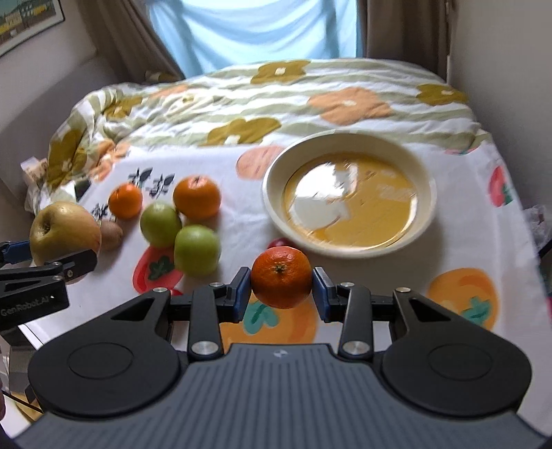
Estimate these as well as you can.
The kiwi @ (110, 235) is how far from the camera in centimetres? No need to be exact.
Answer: 30 cm
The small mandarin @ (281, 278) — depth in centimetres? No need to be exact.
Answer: 12 cm
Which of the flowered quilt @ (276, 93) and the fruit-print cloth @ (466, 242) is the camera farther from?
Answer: the flowered quilt
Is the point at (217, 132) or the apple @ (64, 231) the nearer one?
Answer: the apple @ (64, 231)
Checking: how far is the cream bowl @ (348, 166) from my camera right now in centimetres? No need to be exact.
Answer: 33 cm
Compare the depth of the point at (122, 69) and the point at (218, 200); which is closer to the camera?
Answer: the point at (218, 200)
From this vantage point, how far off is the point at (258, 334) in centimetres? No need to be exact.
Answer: 22 cm
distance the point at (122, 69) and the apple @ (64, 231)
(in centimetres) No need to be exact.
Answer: 189 cm
